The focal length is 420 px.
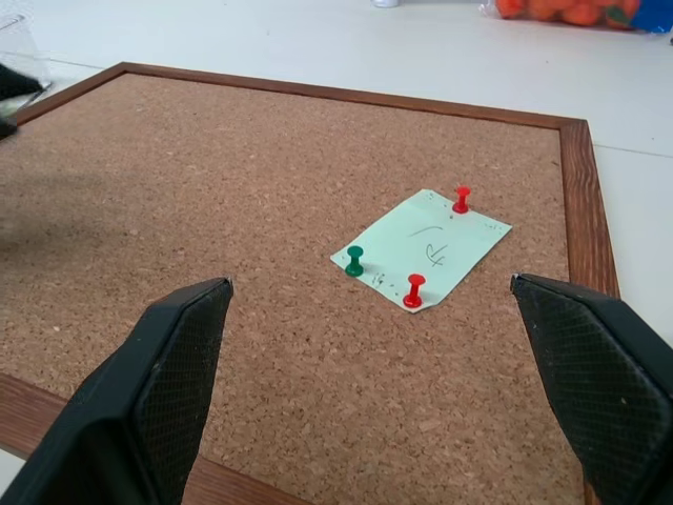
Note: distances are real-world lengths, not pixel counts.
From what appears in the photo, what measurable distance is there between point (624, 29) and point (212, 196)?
52.6 centimetres

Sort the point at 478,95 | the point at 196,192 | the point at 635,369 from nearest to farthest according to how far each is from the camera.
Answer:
the point at 635,369
the point at 196,192
the point at 478,95

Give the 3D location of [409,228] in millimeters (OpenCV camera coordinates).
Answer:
(37, -11, 197)

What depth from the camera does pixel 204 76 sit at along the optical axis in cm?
34.7

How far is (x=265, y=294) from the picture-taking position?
0.554 feet

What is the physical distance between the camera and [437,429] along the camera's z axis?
0.415 ft

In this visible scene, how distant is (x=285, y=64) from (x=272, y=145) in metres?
0.18

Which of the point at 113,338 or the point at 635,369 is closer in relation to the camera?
the point at 635,369

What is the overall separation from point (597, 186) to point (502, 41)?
307mm

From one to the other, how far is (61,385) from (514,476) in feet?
0.48

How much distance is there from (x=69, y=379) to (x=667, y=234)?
273 mm

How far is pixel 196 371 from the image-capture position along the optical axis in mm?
78

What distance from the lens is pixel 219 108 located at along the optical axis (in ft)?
0.99

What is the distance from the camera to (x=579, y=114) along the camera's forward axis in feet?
1.03

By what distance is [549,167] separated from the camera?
0.24 meters

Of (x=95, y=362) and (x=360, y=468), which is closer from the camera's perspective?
(x=360, y=468)

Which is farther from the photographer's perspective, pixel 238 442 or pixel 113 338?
pixel 113 338

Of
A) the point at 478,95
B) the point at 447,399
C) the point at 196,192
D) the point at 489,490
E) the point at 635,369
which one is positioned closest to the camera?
the point at 635,369

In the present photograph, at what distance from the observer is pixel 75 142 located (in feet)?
0.88

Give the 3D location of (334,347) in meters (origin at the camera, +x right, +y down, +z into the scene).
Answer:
(0.001, 0.035, 0.150)

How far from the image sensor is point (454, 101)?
33.0 centimetres

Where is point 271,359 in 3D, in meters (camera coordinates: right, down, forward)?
(-0.021, 0.038, 0.146)

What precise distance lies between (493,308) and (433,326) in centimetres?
2.6
